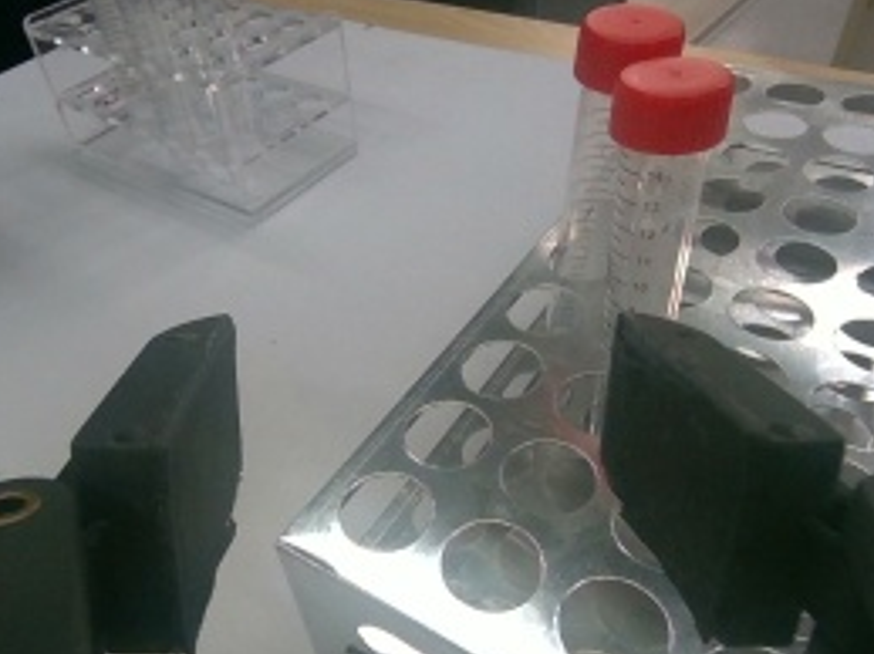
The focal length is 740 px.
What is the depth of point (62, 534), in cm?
6.6
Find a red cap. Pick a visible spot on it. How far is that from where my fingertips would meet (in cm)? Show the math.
Where the fingertips would meet: pixel (428, 420), depth ≈ 11.2 cm
Red cap: pixel (632, 32), depth ≈ 14.5 cm
Ahead = object depth - fingertip depth = 14.5 - 11.2 = 3.3 cm
Right of the fingertips ≈ 4.3 cm
Down from the fingertips ≈ -7.5 cm
Total distance = sqrt(ahead^2 + right^2 + down^2) = sqrt(3.3^2 + 4.3^2 + (-7.5)^2) = 9.3 cm
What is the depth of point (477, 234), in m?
0.332
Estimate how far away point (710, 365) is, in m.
0.085
